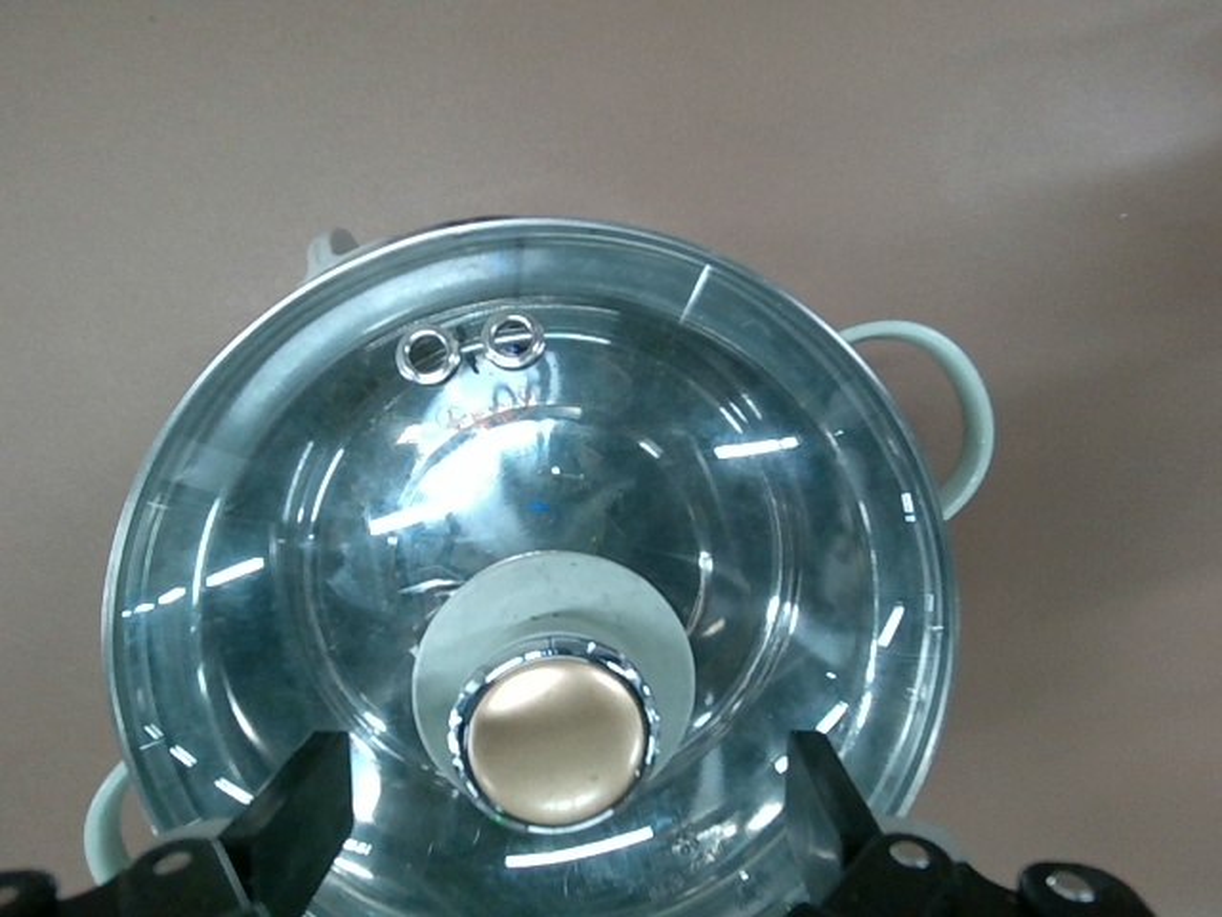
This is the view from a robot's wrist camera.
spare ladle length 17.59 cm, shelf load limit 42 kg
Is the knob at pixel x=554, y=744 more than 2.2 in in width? no
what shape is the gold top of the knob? The gold top is round.
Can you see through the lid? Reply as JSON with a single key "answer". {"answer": "yes"}
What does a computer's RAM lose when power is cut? The data stored in it
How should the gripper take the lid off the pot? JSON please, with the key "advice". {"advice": "Grip the knob firmly from both sides and lift straight up, keeping the lid level since the glass can break."}
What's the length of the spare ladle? 17.59 cm
